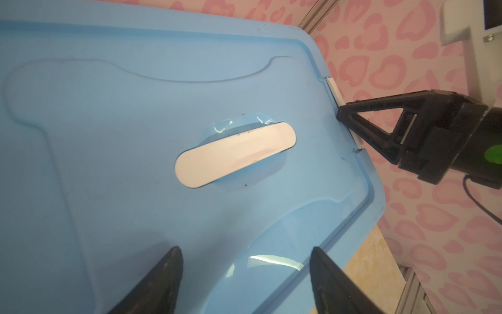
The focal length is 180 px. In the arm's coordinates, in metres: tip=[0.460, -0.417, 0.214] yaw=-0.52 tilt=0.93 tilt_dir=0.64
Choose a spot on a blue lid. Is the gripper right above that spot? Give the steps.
Blue lid: pixel (127, 84)
Going straight down, the gripper lands at: (225, 253)
Offset right in the picture ≈ -0.072 m
Offset up in the picture ≈ 0.096 m
Picture right, in the arm's axes = (cos(yaw), sin(yaw)) = (cos(-0.52), sin(-0.52)) = (0.868, -0.497)
Picture up, in the arm's axes = (-sin(yaw), cos(yaw)) = (0.497, 0.868)
Move = offset right · picture right + offset up · picture up = -0.072 · (0.868, -0.497) + 0.096 · (0.497, 0.868) = (-0.015, 0.119) m
New position = tip + move = (0.460, -0.417) + (-0.015, 0.119) = (0.445, -0.298) m
Length of the move = √((-0.015)² + 0.119²) = 0.120 m
Lined up (within 0.02 m)? 0.120 ≥ 0.02, so no
